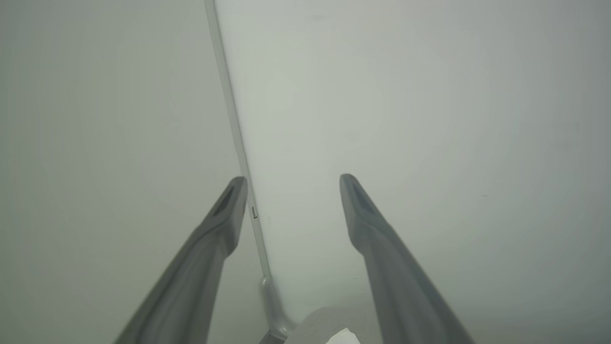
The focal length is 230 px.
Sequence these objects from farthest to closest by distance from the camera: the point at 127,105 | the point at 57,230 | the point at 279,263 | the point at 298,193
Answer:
1. the point at 279,263
2. the point at 298,193
3. the point at 127,105
4. the point at 57,230

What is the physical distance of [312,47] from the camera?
516mm

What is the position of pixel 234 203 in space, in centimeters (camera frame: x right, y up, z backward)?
(-2.6, -1.4, -8.8)

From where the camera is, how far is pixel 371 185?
0.52 meters

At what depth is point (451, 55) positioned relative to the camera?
40.2 cm

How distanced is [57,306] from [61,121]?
10.84 inches

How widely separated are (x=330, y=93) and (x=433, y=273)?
45.3 cm

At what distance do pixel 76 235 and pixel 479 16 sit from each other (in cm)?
73.8

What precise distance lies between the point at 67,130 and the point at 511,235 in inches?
30.41

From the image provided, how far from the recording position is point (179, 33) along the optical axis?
1.681 ft

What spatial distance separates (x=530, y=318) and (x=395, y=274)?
0.62 m

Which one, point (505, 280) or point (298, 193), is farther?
point (298, 193)

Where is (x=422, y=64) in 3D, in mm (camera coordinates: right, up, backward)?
(224, 188, -427)

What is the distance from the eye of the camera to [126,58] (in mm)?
420

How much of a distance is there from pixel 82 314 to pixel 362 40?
68.2 centimetres

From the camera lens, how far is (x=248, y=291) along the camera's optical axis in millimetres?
658

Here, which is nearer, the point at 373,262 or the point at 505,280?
the point at 373,262

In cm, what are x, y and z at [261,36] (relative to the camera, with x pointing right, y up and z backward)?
(-10.0, 31.6, -56.8)

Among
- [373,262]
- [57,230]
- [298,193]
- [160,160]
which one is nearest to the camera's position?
[373,262]

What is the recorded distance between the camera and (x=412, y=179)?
1.573ft

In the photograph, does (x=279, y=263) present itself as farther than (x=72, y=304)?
Yes

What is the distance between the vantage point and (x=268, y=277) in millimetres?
734

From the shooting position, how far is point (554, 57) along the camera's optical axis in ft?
1.10
